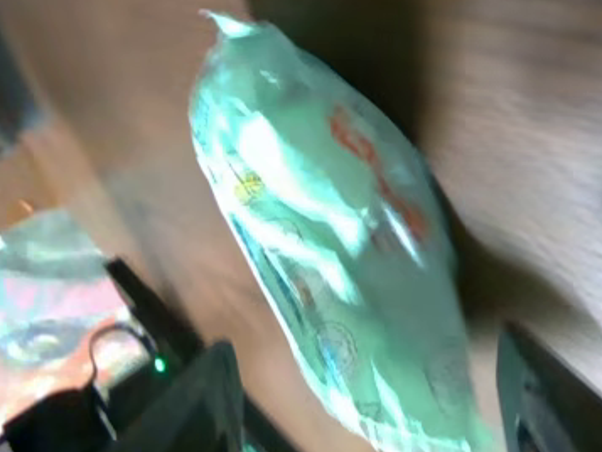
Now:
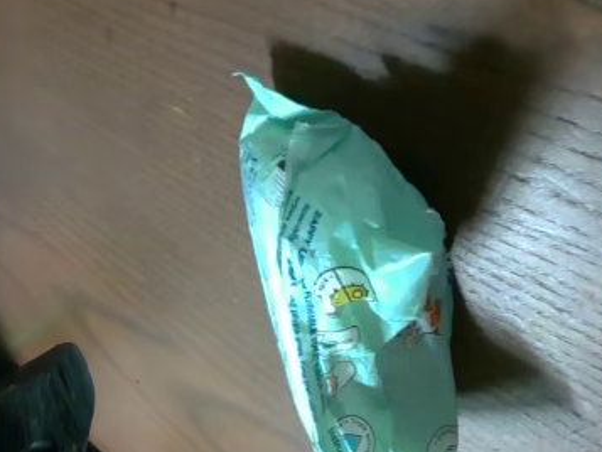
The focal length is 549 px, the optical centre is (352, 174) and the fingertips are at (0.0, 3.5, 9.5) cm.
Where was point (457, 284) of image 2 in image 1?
[446, 198]
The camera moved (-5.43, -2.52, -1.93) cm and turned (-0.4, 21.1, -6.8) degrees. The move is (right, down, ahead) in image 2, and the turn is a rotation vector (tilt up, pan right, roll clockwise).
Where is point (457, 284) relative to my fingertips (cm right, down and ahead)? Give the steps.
Same point in image 1: (446, 198)
Lens distortion: small
Without the rotation = (446, 198) rotated by (0.4, -21.1, 6.8) degrees = (239, 193)
Parallax in x = 239 − 457 = -218 px
Pixels from centre = 239 − 352 = -113 px
Depth = (focal length × move right − pixels from centre × move ahead) ÷ parallax = (549 × (-5.43) − (-113) × (-1.93)) ÷ (-218) = (-2981.07 − 218.09) ÷ (-218) = -3199.16 ÷ (-218) = 14.7 cm
Right of the camera = (x − centre x) × depth ÷ focal length = (457 − 352) × 14.7 ÷ 549 = 2.8 cm
Down from the camera = (y − centre y) × depth ÷ focal length = (284 − 174) × 14.7 ÷ 549 = 2.9 cm
From the fingertips = (right, down, depth) − fingertips = (2.8, 2.9, 14.7) − (0.0, 3.5, 9.5) = (2.8, -0.6, 5.2) cm
Between the fingers? no
